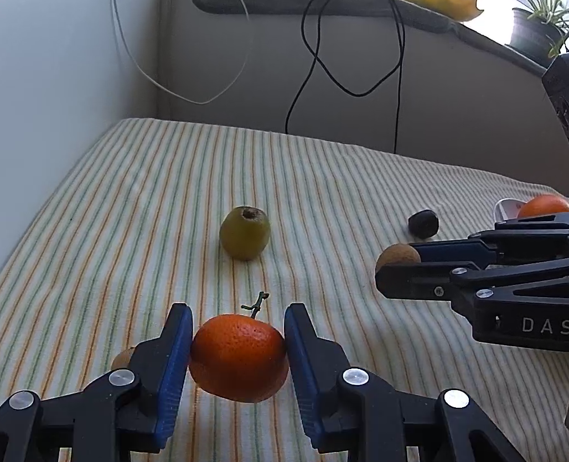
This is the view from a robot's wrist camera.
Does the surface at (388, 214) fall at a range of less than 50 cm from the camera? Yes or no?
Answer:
Yes.
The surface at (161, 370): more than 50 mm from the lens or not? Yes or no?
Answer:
Yes.
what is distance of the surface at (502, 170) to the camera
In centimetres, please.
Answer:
64.3 cm.
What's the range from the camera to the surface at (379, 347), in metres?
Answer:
0.181 m.
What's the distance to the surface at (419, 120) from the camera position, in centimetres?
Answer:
56.9 cm.
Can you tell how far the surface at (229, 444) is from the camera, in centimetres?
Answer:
12.5 cm.
